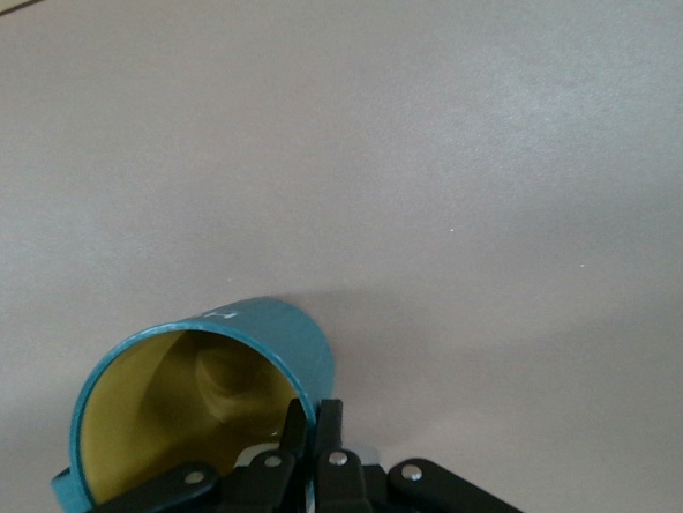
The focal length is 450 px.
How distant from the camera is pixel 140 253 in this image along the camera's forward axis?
233 mm

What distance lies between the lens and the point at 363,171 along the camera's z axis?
226 mm

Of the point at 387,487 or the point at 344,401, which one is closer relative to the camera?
the point at 387,487

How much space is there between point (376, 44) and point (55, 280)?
206 mm

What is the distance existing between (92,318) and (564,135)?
260 millimetres

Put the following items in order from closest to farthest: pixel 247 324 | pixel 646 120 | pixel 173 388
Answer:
pixel 247 324 < pixel 173 388 < pixel 646 120

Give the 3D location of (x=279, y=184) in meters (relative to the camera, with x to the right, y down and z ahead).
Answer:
(-0.031, -0.037, 0.228)

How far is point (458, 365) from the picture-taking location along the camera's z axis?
0.23 metres

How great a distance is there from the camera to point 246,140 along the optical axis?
22.9 cm

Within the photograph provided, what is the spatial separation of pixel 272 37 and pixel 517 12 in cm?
12.3

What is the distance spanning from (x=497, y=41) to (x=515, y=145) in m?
0.05

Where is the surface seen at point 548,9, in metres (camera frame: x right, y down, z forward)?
(0.103, -0.122, 0.219)

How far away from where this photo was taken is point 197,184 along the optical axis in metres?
0.23

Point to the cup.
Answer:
(283, 326)

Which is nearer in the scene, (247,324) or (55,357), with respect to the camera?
(247,324)

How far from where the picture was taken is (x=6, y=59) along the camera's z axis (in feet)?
0.77

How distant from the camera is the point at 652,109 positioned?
0.714ft

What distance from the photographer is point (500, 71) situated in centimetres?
22.1
